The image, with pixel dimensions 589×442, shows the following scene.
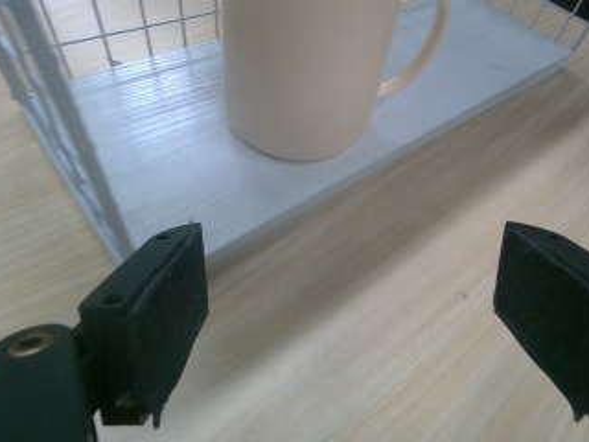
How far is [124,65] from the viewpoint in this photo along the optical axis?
0.257 meters

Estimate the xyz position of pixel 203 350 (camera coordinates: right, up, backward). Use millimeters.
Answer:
(-38, -54, -169)

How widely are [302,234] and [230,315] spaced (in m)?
0.057

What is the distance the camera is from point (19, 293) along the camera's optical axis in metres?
0.176

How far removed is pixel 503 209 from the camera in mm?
236

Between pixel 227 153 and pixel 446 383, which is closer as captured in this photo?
pixel 446 383

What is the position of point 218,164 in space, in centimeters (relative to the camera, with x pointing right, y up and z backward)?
(-4.0, 3.0, -21.2)

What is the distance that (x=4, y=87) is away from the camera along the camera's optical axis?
0.256 meters

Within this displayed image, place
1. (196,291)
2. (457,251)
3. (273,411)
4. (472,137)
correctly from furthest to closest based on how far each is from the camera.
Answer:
(472,137) > (457,251) > (273,411) > (196,291)

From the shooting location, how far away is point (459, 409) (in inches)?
6.42

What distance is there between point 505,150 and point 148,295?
27.2 cm

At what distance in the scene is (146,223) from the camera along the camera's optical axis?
0.186 metres

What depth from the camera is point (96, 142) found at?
214 millimetres

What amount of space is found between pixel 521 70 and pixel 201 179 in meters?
0.268

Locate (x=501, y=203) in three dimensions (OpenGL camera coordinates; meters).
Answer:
(0.127, 0.011, -0.239)

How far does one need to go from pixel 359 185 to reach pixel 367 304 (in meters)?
0.077

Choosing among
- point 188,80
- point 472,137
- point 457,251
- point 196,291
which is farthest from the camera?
point 472,137

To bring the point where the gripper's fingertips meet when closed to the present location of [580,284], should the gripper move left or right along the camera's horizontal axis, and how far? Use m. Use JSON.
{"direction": "right", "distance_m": 0.037}

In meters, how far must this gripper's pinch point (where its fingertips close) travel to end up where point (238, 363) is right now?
0.084

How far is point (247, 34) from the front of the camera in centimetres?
16.9

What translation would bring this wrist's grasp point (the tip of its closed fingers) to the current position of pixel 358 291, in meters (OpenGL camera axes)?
(0.016, -0.027, -0.079)

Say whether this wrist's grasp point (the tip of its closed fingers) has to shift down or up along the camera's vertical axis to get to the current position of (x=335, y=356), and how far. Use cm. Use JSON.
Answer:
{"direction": "down", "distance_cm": 5.1}

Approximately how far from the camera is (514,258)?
0.290 feet

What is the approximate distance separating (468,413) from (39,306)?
18.6 centimetres

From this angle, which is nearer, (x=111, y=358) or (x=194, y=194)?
(x=111, y=358)

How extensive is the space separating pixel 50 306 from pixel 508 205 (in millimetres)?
249

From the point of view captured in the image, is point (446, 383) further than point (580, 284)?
Yes
